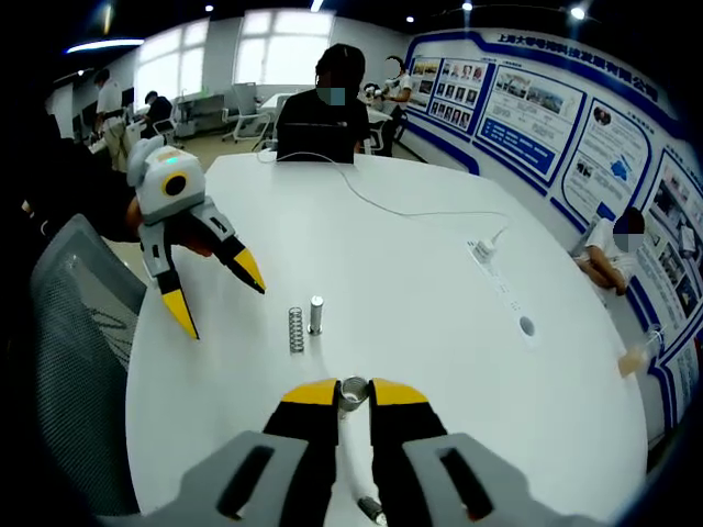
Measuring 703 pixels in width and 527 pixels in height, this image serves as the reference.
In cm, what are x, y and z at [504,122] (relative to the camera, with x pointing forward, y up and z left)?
(167.6, 156.8, -157.0)

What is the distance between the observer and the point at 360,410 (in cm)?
20.1

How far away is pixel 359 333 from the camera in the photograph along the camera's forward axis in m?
0.265

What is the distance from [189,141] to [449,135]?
14.351 feet

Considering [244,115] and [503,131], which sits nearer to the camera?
[244,115]

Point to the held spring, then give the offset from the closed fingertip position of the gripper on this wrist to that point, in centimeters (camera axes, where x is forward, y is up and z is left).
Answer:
(355, 392), offset (-0.7, -0.7, 0.4)

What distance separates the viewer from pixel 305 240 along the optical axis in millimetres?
361

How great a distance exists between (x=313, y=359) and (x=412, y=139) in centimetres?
413.9

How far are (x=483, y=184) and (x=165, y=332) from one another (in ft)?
3.544

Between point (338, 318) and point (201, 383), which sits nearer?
point (201, 383)

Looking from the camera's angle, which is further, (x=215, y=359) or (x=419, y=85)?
(x=419, y=85)

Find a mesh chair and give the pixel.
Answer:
[76,329]

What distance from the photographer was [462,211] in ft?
1.837

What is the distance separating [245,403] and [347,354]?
12.3cm

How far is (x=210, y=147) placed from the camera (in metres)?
2.640

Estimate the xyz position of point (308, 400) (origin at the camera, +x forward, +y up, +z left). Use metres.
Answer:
(0.079, -0.050, 0.019)

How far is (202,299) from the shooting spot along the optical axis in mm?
249

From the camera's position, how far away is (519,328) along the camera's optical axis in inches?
12.19

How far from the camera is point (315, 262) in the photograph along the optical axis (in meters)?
0.331
